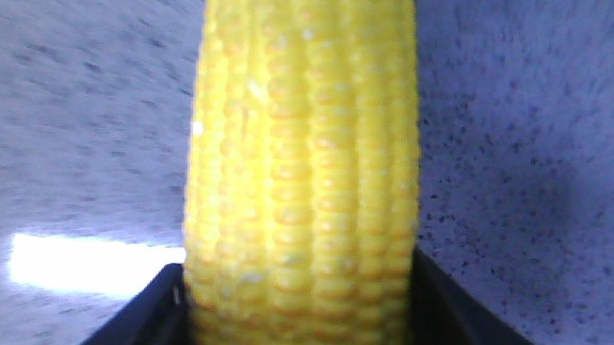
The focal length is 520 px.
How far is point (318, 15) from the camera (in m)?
0.096
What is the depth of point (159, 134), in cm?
20.6
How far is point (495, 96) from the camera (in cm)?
20.2
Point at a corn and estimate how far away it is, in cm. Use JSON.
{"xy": [304, 186], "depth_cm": 9.3}
